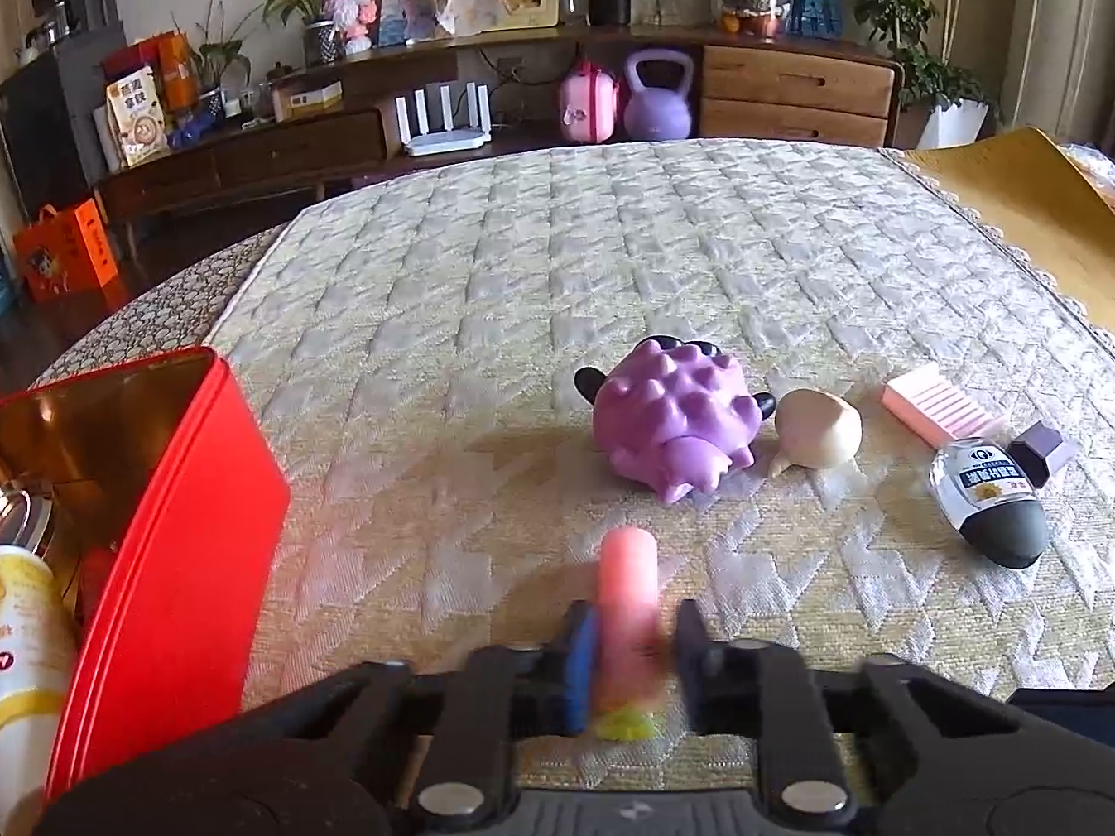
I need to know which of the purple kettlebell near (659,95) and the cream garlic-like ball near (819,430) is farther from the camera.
The purple kettlebell
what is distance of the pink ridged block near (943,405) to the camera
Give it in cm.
23 cm
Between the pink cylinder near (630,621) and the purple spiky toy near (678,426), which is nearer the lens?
The pink cylinder
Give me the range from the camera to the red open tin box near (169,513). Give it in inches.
5 in
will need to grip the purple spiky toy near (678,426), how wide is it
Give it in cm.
5 cm
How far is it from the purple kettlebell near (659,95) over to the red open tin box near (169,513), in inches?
62 in
